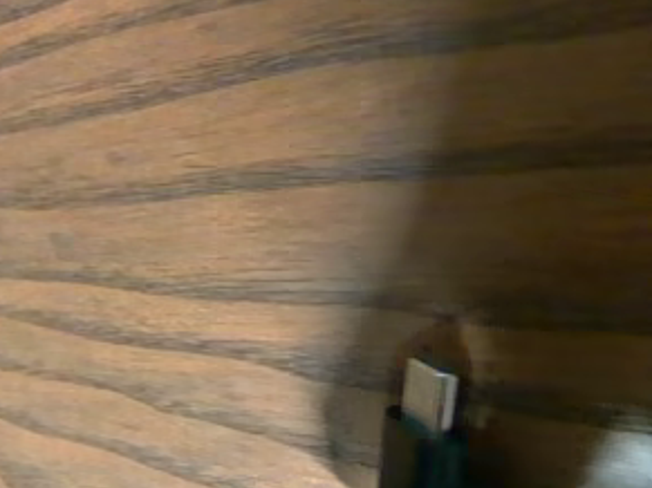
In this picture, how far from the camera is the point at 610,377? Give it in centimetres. 7.2
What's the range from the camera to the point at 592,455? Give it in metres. 0.077
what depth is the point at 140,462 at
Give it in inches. 5.0
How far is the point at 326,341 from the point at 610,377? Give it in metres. 0.034
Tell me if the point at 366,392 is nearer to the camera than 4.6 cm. No.
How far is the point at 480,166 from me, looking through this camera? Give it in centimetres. 7.0
